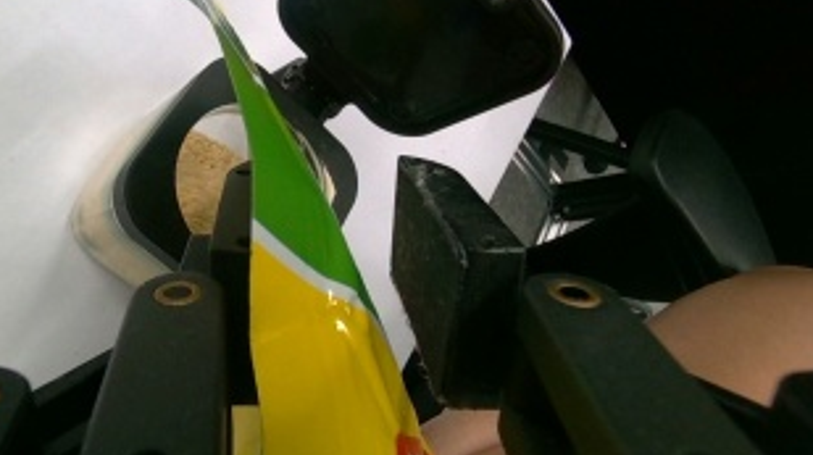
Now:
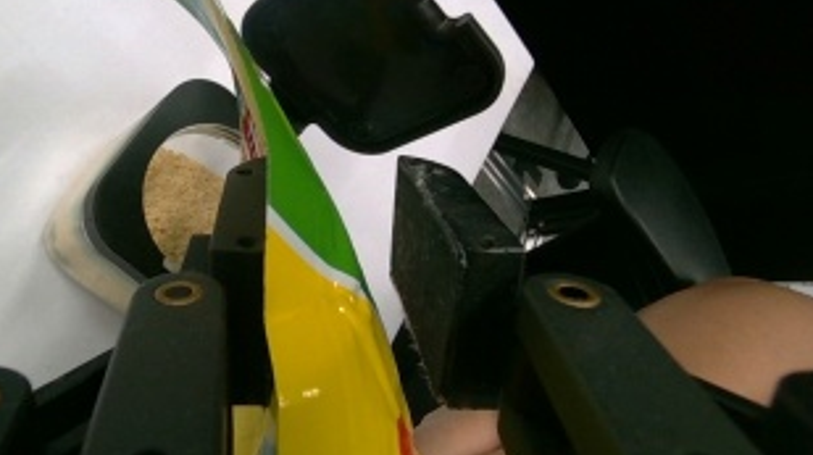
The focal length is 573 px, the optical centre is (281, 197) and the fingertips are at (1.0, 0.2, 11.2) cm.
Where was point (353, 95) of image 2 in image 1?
[392, 74]
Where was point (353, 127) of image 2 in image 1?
[394, 107]
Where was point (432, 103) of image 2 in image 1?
[483, 81]
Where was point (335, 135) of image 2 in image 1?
[374, 116]
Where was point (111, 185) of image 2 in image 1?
[142, 167]
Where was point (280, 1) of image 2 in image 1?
out of view
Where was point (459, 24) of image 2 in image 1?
out of view
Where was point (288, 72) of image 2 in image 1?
[325, 49]
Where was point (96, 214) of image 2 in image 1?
[126, 197]
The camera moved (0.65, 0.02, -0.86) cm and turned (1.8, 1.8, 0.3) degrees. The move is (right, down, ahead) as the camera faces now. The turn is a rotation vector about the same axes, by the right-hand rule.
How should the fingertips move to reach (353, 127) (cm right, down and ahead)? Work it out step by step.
Match in image 1: (394, 107)
Lens distortion: small
With the camera's turn undone = (394, 107) rotated by (-1.8, -1.8, -0.3) degrees = (375, 125)
Parallax in x = 375 - 353 = 22 px
Pixels from centre = 375 - 281 = 94 px
Depth = (focal length × move right - pixels from centre × move ahead) / parallax = (573 × 0.65 - 94 × (-0.86)) / 22 = (372.45 - (-80.84)) / 22 = 453.29 / 22 = 20.6 cm
Right of the camera = (x - centre x) × depth / focal length = (353 - 281) × 20.6 / 573 = 2.6 cm
Down from the camera = (y - centre y) × depth / focal length = (127 - 197) × 20.6 / 573 = -2.5 cm
From the fingertips = (right, down, depth) - fingertips = (2.6, -2.5, 20.6) - (1.0, 0.2, 11.2) = (1.6, -2.7, 9.4) cm
Is that point where the fingertips would close? no
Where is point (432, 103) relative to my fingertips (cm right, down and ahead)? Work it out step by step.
Match in image 1: (483, 81)
Lens distortion: small
With the camera's turn undone = (483, 81) rotated by (-1.8, -1.8, -0.3) degrees = (461, 100)
Parallax in x = 461 - 432 = 29 px
Pixels from centre = 461 - 281 = 180 px
Depth = (focal length × move right - pixels from centre × move ahead) / parallax = (573 × 0.65 - 180 × (-0.86)) / 29 = (372.45 - (-154.8)) / 29 = 527.25 / 29 = 18.2 cm
Right of the camera = (x - centre x) × depth / focal length = (432 - 281) × 18.2 / 573 = 4.8 cm
Down from the camera = (y - centre y) × depth / focal length = (103 - 197) × 18.2 / 573 = -3.0 cm
From the fingertips = (right, down, depth) - fingertips = (4.8, -3.0, 18.2) - (1.0, 0.2, 11.2) = (3.8, -3.2, 7.0) cm
Is that point where the fingertips would close? no
